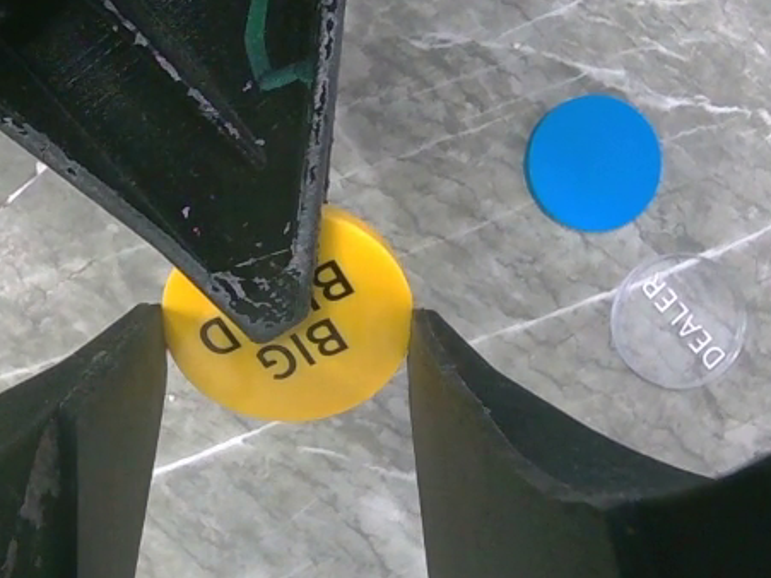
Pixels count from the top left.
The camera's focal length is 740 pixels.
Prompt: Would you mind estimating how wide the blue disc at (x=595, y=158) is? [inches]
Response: 2.0 in.

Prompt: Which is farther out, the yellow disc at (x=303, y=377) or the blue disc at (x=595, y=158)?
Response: The blue disc.

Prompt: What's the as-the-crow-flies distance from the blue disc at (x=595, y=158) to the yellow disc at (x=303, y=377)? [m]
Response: 0.170 m.

